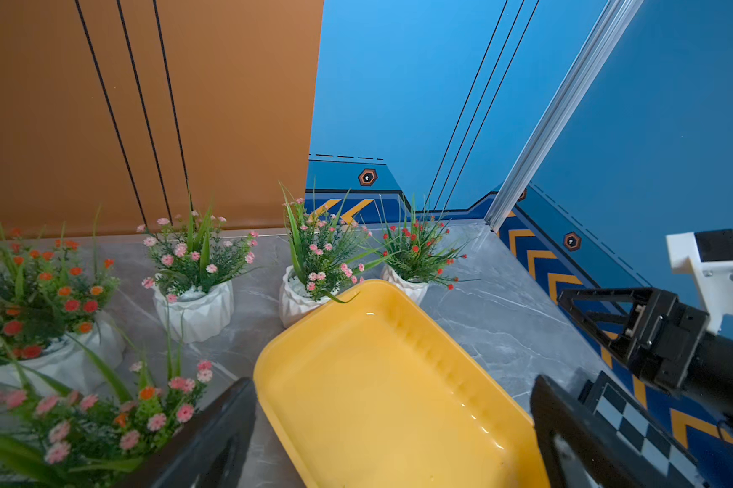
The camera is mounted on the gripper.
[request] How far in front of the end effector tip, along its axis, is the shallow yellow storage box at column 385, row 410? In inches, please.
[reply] 7.5
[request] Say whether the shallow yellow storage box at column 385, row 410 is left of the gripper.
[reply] yes
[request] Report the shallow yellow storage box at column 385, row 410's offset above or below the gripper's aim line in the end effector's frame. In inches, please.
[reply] 12.1 down
